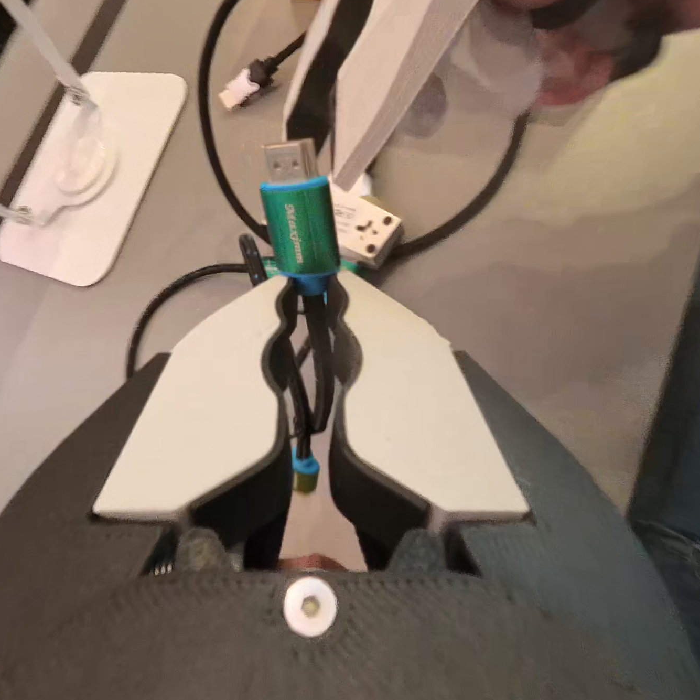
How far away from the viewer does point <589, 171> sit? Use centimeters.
Estimated at 26.6cm.
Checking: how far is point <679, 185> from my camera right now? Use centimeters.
Close to 25.2cm.
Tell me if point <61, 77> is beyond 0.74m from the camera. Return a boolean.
false
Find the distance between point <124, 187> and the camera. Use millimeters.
Roughly 366mm from the viewpoint.
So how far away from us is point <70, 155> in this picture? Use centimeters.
38.5cm or so.
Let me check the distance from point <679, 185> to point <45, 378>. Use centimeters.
Just about 48.2cm.
